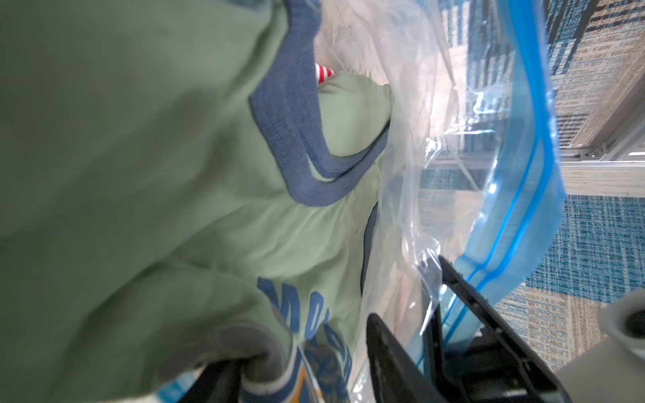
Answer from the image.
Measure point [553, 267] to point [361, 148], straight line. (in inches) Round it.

Roughly 24 in in a straight line.

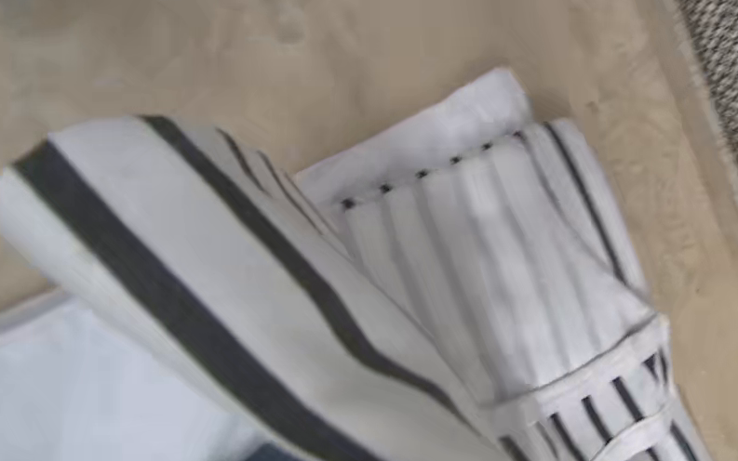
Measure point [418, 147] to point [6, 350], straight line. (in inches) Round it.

Roughly 6 in in a straight line.

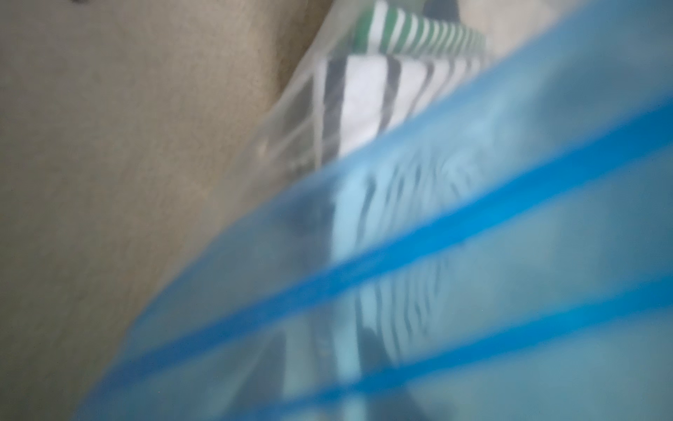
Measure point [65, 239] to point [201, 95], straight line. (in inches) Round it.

Roughly 2 in in a straight line.

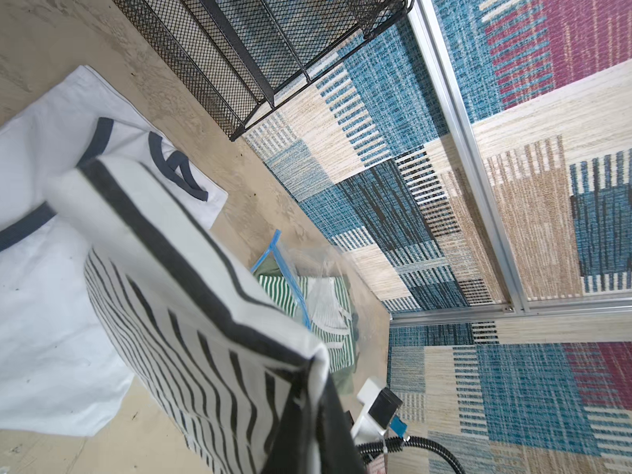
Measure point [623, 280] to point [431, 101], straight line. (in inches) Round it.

Roughly 24 in in a straight line.

